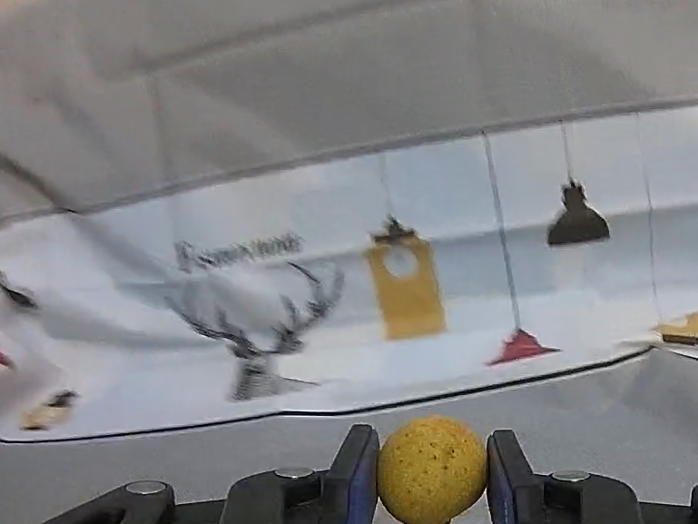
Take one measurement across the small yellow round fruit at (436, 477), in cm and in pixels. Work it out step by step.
Actual size ≈ 2.1 cm
Edge pixels: (389, 436), (470, 506)
Apparent size = √((470 − 389)² + (506 − 436)²) = 107 px
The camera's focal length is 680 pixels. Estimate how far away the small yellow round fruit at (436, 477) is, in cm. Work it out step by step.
Depth = focal length × actual size ÷ apparent size = 680 × 2.1 ÷ 107 = 13.3 cm
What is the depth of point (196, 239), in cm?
63.3
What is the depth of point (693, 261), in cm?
60.2
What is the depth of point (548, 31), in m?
0.561
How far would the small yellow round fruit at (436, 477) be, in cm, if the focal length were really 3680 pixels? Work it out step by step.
Depth = focal length × actual size ÷ apparent size = 3680 × 2.1 ÷ 107 = 72.2 cm
